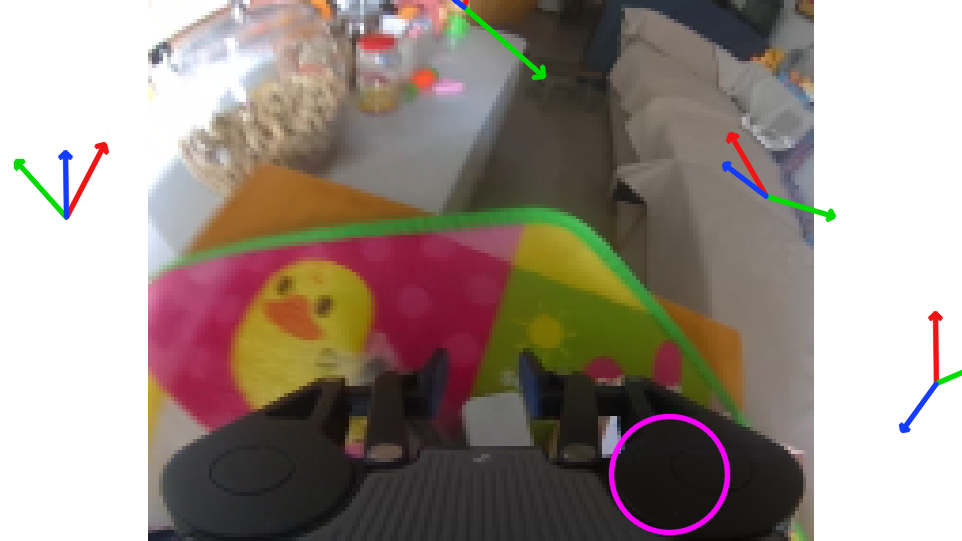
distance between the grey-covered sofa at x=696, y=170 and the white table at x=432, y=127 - 56 centimeters
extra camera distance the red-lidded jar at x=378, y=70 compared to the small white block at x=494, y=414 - 32 centimeters
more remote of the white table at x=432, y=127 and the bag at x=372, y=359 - The white table
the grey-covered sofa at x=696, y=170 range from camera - 58 centimeters
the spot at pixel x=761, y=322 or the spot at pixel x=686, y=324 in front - The spot at pixel x=686, y=324
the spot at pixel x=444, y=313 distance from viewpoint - 21 centimeters
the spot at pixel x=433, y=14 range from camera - 70 centimeters
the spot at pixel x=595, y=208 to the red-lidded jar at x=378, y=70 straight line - 83 centimeters
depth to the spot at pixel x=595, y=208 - 106 centimeters
